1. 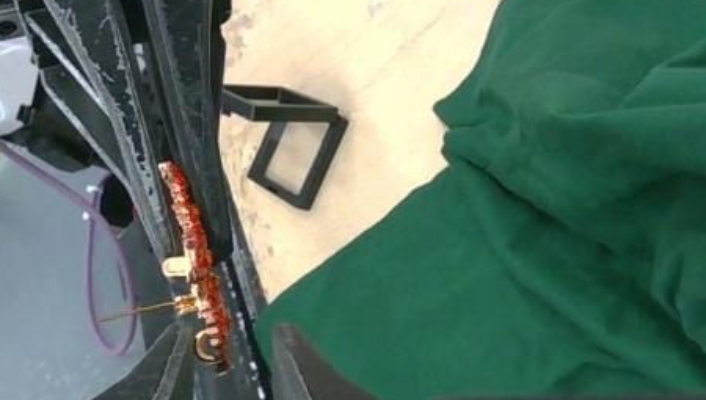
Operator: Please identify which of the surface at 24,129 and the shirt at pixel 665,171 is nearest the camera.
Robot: The shirt at pixel 665,171.
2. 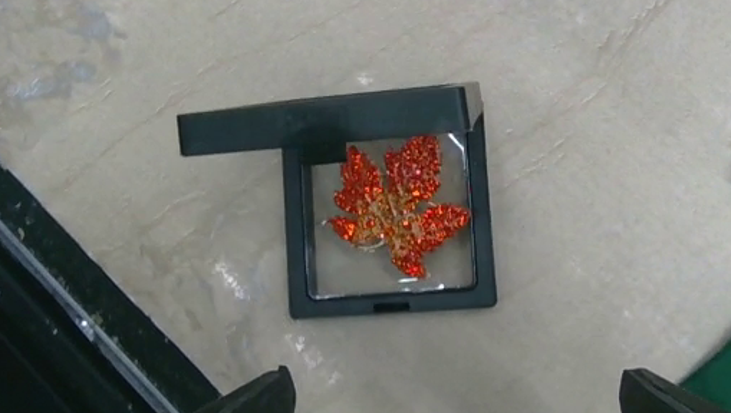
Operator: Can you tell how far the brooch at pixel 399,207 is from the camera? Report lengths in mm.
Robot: 206 mm.
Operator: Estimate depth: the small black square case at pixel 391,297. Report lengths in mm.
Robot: 212 mm.
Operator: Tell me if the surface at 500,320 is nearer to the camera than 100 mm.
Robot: No.
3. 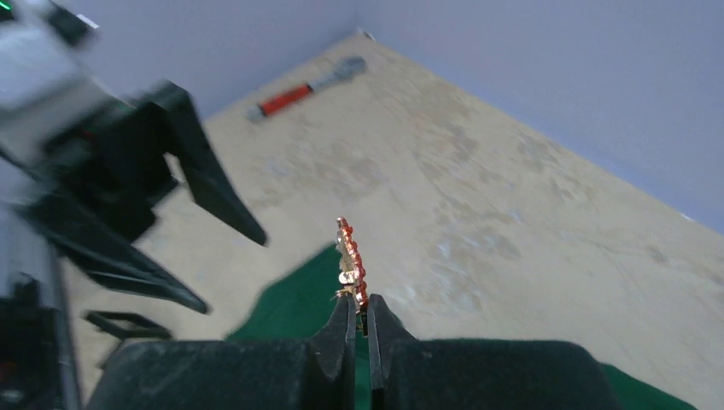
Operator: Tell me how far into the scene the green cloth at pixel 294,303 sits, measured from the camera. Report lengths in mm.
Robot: 452 mm.
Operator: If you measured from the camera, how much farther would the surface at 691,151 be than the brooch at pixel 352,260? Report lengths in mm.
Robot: 261 mm.
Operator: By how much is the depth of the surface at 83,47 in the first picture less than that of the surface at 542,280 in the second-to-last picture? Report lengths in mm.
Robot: 67 mm.
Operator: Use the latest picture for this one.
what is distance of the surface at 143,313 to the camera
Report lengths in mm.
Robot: 497 mm.
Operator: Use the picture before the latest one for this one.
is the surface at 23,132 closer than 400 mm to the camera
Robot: Yes.
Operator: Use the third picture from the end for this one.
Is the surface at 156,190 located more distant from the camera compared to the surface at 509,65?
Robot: No.
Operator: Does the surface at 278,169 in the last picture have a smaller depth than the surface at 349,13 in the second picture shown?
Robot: No.
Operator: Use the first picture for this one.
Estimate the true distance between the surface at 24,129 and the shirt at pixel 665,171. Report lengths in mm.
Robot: 452 mm.
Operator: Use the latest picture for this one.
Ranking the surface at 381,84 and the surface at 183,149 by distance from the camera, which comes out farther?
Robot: The surface at 381,84.
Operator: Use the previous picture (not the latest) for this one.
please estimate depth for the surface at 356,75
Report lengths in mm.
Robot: 229 mm.
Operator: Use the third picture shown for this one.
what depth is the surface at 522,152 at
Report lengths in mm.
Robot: 537 mm.
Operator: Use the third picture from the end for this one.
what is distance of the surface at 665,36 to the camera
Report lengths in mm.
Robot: 316 mm.
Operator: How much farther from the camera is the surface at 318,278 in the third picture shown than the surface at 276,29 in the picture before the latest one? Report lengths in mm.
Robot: 236 mm.
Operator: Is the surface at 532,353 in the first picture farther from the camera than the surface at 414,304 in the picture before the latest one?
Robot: Yes.
